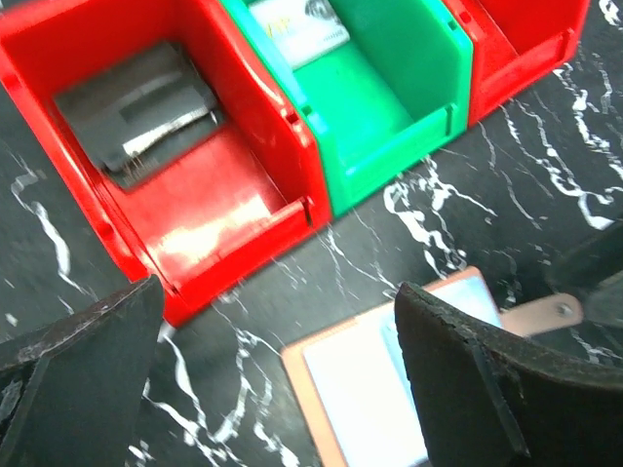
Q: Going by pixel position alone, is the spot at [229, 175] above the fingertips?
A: Yes.
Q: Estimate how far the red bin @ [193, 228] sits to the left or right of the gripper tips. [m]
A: Roughly 0.057 m to the left.
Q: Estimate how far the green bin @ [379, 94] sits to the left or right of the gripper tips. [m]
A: Roughly 0.078 m to the right.
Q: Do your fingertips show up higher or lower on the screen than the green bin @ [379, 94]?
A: In the photo, the fingertips appear lower than the green bin @ [379, 94].
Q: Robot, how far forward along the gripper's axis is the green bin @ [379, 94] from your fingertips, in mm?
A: 211 mm more.
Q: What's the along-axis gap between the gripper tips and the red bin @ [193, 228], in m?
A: Approx. 0.105 m.
